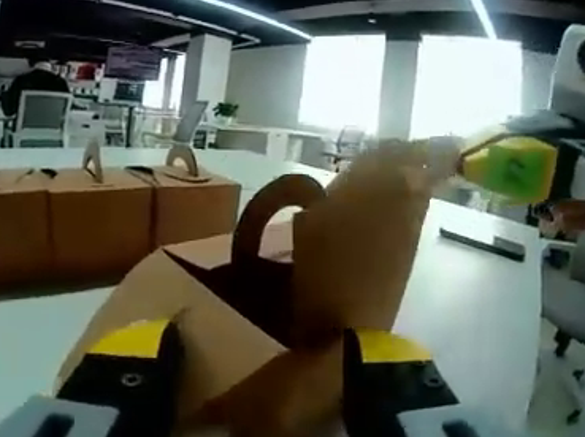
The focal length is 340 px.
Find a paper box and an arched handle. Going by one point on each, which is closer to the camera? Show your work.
Paper box: pixel (102, 208), depth ≈ 25.9 cm
Arched handle: pixel (295, 189), depth ≈ 14.5 cm
Comparison: 14.5 < 25.9
Answer: arched handle
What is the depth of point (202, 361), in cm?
10.5
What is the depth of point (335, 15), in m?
4.255
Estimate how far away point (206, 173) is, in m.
0.357
